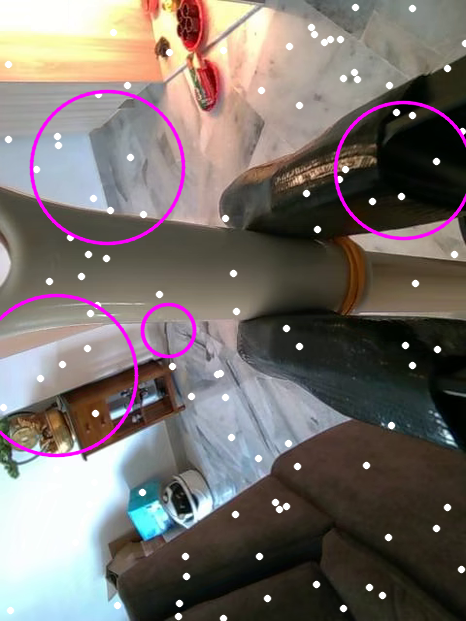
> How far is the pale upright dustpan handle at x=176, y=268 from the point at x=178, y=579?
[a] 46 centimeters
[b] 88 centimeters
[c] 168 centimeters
[b]
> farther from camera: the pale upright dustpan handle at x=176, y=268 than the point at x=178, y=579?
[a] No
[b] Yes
[a]
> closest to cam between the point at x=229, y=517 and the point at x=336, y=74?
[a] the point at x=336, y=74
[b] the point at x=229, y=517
[b]
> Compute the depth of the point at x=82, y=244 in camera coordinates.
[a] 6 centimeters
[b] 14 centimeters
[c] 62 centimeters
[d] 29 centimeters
[a]
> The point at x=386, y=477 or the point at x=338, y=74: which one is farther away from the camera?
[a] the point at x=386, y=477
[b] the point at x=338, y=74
[b]
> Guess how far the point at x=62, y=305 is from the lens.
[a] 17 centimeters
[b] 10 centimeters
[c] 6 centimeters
[c]
